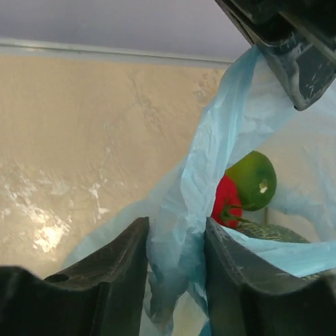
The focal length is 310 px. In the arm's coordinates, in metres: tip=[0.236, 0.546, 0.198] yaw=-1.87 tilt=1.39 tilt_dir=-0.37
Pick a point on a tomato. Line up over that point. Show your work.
Tomato: pixel (225, 201)
Going straight down, the gripper lands at: (173, 225)
Error right in the image ~ 0.114 m
Error up in the image ~ 0.095 m
Image right, in the arm's axes = (cos(yaw), sin(yaw)) = (cos(-1.87), sin(-1.87)) = (-0.295, -0.956)
Image up, in the arm's axes = (-sin(yaw), cos(yaw)) = (0.956, -0.295)
Move = error right * image right + error up * image up = 0.114 * (-0.295, -0.956) + 0.095 * (0.956, -0.295) = (0.057, -0.137) m
Target = tip + move = (0.236, 0.546) + (0.057, -0.137) = (0.293, 0.409) m
Length of the move = sqrt(0.057**2 + (-0.137)**2) = 0.148 m
Lined up to begin with (within 0.02 m)? 0.148 >= 0.02, so no
